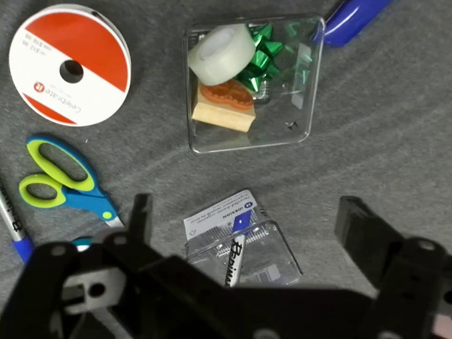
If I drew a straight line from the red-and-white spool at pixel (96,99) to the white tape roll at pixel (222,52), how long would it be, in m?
0.120 m

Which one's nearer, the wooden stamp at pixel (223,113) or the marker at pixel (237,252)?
The wooden stamp

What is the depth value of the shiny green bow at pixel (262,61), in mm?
303 mm

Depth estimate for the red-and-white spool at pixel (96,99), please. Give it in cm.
30.9 cm

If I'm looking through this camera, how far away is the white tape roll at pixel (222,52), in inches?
10.3 in

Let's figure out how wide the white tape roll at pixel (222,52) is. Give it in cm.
5.3 cm

